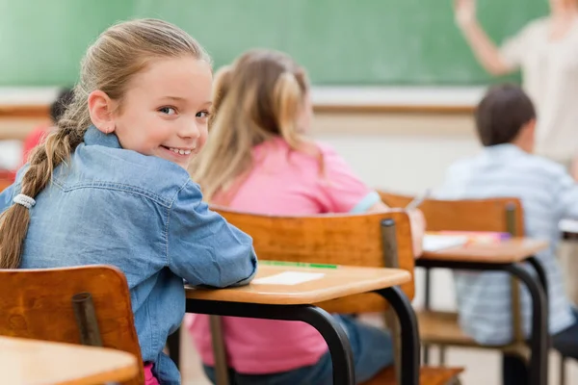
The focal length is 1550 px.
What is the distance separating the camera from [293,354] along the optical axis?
11.2 feet

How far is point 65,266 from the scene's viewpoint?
2.24 m

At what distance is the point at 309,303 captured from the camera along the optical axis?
2381mm

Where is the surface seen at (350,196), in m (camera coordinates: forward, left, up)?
(3.60, -0.14, -0.01)

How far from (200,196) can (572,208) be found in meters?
2.35

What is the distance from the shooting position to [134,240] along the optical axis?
2.23 meters

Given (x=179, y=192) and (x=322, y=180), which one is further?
(x=322, y=180)

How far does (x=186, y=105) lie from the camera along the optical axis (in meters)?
2.42

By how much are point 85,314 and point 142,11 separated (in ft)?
21.1

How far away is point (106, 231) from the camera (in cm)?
221

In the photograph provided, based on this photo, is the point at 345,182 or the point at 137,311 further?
the point at 345,182

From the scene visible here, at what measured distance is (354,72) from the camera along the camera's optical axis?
314 inches

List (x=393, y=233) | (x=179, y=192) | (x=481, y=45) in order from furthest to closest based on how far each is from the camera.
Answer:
(x=481, y=45)
(x=393, y=233)
(x=179, y=192)

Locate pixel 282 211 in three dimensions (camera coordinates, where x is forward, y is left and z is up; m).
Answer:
(3.55, 0.01, -0.04)

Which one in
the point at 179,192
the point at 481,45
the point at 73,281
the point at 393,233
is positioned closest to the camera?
the point at 73,281

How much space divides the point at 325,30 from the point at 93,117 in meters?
5.61

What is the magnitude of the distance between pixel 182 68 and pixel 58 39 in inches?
252

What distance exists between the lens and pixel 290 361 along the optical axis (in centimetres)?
341

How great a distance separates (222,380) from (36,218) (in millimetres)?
1300

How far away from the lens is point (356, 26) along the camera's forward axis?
793 centimetres

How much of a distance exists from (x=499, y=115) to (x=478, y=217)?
2.40 ft

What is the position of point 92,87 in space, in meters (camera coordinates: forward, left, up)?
(2.48, 0.32, 0.17)

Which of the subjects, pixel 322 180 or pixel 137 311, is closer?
pixel 137 311
